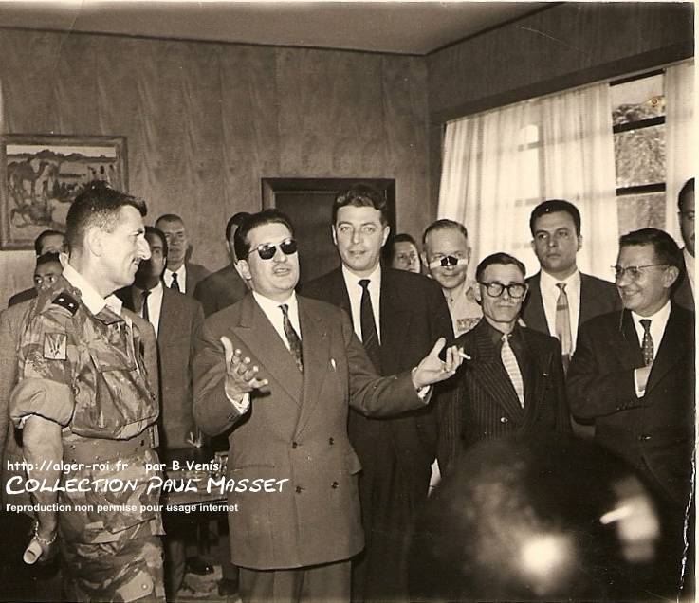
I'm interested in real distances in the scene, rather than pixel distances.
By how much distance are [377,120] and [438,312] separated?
2012 millimetres

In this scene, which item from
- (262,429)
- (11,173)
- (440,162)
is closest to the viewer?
(262,429)

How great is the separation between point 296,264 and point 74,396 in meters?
0.68

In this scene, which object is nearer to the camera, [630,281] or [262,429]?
[262,429]

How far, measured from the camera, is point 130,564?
1911 mm

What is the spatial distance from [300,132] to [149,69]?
3.12 ft

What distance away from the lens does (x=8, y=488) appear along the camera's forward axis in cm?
204

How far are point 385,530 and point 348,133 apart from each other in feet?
8.49

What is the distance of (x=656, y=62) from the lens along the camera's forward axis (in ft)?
10.4

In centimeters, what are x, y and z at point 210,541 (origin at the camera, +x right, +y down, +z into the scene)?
(-55, 94, 294)

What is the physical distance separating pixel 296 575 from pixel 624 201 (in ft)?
8.29

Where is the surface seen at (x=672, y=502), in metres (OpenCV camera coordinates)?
(0.98, 0.61, 2.28)

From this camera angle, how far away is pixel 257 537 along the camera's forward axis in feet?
6.62

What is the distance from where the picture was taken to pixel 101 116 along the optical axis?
375cm

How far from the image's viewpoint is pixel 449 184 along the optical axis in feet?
14.9

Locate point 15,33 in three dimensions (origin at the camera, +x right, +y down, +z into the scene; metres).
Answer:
(-1.03, -0.82, 2.30)

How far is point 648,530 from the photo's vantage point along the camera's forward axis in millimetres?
2244

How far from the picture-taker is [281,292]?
2125 mm

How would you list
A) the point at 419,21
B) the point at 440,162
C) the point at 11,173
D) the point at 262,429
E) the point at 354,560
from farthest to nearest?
1. the point at 440,162
2. the point at 419,21
3. the point at 11,173
4. the point at 354,560
5. the point at 262,429

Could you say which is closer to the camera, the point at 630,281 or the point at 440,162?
the point at 630,281

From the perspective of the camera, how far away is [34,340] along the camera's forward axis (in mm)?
1840

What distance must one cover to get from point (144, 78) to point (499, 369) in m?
2.37

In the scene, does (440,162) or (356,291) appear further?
(440,162)
